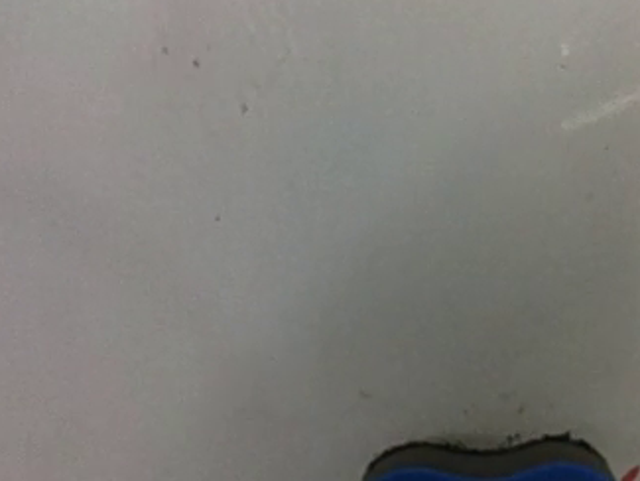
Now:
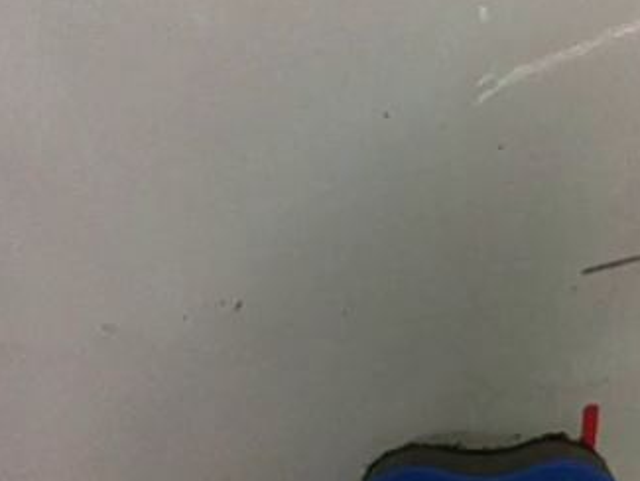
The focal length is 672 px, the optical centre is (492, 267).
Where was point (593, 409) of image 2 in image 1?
out of view
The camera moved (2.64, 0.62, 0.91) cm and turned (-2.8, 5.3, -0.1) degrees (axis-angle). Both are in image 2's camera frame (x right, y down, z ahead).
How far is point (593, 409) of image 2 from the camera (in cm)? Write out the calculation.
Match in image 1: out of view, so can't triangulate
Depth by eye ≈ 9.8 cm
